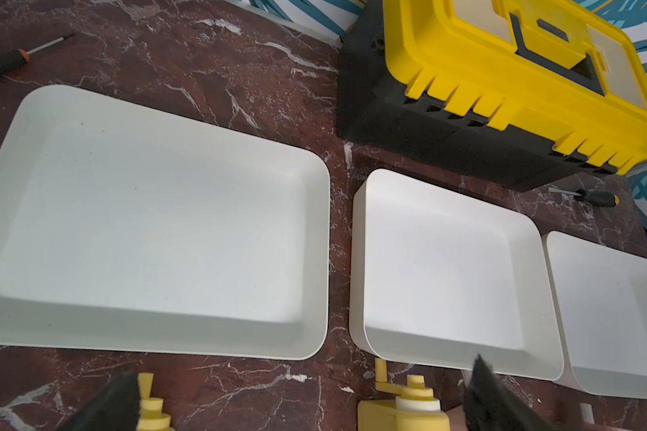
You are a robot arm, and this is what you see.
Measured sideways from the fingers, the position of the toolbox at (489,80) is 0.17 m to the right.
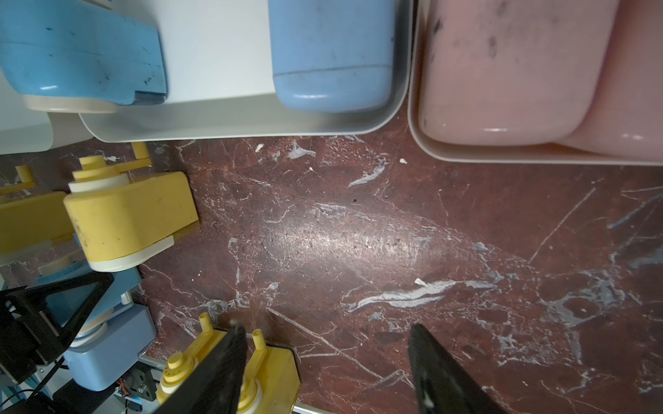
Measured sideways from the fingers, the position of the white tray at (215,33) is 0.09 m to the left.
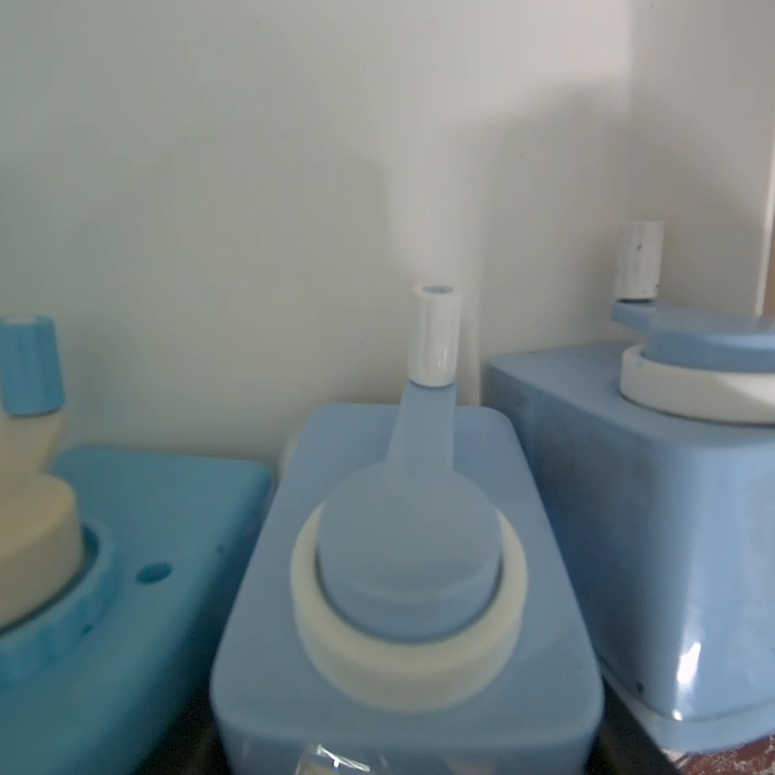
Measured sideways from the fingers, the position of the light blue sharpener at (56,698) is 0.04 m to the left.
